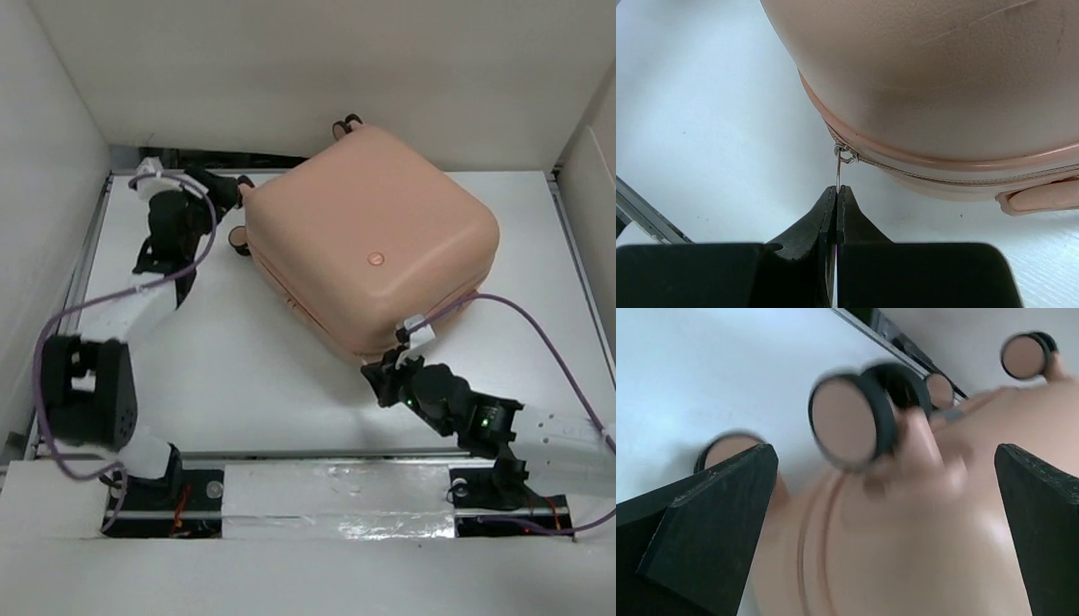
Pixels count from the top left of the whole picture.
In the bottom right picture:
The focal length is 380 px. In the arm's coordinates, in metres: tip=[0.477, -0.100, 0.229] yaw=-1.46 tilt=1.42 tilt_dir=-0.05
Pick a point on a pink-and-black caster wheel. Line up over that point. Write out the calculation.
Pink-and-black caster wheel: pixel (850, 419)
Going straight down, the gripper lands at: (684, 518)
Gap right in the image ≈ -0.001 m
Gap up in the image ≈ 0.020 m
Image right, in the arm's axes = (cos(yaw), sin(yaw)) = (cos(-1.46), sin(-1.46)) = (0.111, -0.994)
Image up, in the arm's axes = (-sin(yaw), cos(yaw)) = (0.994, 0.111)
Move = gap right × image right + gap up × image up = -0.001 × (0.111, -0.994) + 0.020 × (0.994, 0.111) = (0.020, 0.003) m
Goal = tip + move = (0.477, -0.100) + (0.020, 0.003) = (0.497, -0.097) m
Length of the move = √(0.020² + 0.003²) = 0.02022 m
Lined up already (within 0.02 m)? 0.02022 ≥ 0.02, so no
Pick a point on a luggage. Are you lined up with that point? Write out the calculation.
Luggage: pixel (973, 539)
Going straight down, the gripper lands at: (684, 518)
Gap right in the image ≈ 0.071 m
Gap up in the image ≈ -0.027 m
Image right, in the arm's axes = (cos(yaw), sin(yaw)) = (cos(-1.46), sin(-1.46)) = (0.111, -0.994)
Image up, in the arm's axes = (-sin(yaw), cos(yaw)) = (0.994, 0.111)
Move = gap right × image right + gap up × image up = 0.071 × (0.111, -0.994) + (-0.027) × (0.994, 0.111) = (-0.019, -0.074) m
Goal = tip + move = (0.477, -0.100) + (-0.019, -0.074) = (0.458, -0.174) m
Length of the move = √((-0.019)² + (-0.074)²) = 0.076 m
Lined up (within 0.02 m)? 0.076 ≥ 0.02, so no
